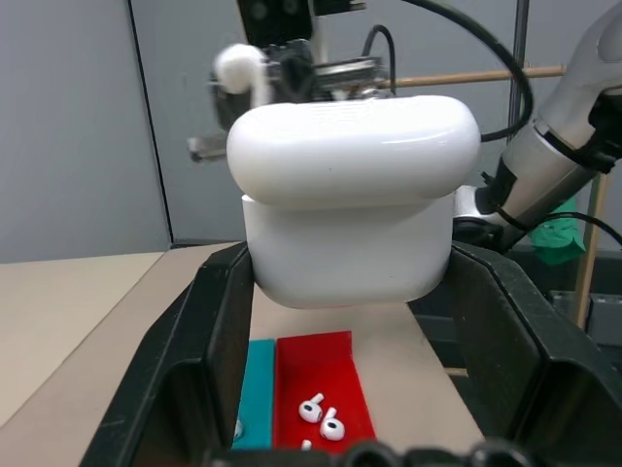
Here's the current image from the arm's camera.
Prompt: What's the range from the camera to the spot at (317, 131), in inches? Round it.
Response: Approximately 3 inches.

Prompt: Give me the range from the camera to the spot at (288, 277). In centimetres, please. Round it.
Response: Approximately 9 centimetres.

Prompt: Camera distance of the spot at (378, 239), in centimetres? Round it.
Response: Approximately 9 centimetres.

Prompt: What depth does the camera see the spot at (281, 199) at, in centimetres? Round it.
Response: Approximately 8 centimetres.

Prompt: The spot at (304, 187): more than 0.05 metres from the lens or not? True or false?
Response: True.

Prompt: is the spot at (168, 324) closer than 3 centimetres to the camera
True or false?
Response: False.

